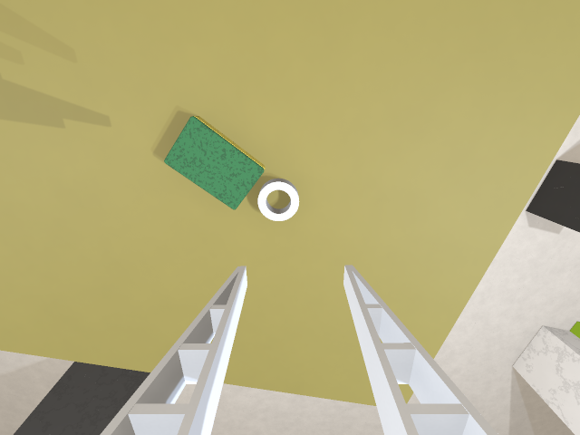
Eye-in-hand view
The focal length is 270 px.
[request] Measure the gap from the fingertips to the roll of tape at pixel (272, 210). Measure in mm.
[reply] Something like 234 mm.
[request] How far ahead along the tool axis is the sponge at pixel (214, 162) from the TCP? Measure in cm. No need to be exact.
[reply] 21 cm in the pointing direction.
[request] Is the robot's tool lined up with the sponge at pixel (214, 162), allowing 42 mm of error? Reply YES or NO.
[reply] NO
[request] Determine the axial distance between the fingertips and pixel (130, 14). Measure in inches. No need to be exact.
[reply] Pixel (130, 14) is 9 in ahead.
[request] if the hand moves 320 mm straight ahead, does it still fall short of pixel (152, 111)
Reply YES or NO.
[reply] NO
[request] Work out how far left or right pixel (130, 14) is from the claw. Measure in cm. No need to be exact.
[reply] 17 cm left, approximately.
